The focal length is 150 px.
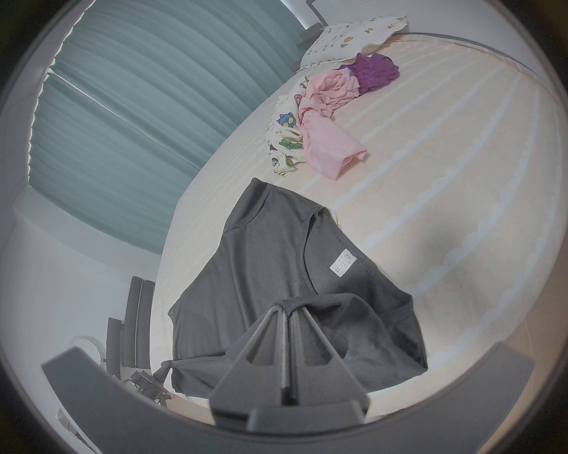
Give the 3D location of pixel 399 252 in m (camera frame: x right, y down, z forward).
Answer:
(0.130, 0.028, 0.145)

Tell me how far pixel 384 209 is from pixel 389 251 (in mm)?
55

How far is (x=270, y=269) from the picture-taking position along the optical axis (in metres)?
0.25

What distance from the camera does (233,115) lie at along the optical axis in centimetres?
117.7

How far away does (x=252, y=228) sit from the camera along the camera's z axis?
0.32 meters

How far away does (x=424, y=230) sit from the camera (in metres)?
0.14

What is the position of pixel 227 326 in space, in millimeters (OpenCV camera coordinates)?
(-108, 188, 249)

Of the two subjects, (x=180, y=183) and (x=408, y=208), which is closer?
(x=408, y=208)

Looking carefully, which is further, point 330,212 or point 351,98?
point 351,98

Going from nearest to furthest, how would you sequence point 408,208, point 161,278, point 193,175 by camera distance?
point 408,208 < point 161,278 < point 193,175

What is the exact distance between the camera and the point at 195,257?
1.536 ft

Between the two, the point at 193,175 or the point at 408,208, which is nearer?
the point at 408,208

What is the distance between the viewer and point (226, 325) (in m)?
0.25

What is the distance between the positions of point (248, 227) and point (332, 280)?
8.33 inches

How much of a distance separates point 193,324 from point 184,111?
1.59 meters

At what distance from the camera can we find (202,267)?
0.41m

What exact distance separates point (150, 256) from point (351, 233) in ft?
9.69

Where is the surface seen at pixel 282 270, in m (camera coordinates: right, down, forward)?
(-0.002, 0.066, 0.231)

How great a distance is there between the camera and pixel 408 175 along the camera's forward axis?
0.17 m

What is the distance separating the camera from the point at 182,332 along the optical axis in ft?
1.12

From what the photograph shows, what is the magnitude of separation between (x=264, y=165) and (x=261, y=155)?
0.07 m

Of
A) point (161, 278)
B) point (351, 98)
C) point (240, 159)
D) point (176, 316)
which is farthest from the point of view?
point (161, 278)

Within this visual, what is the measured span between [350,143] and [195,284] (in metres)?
0.49
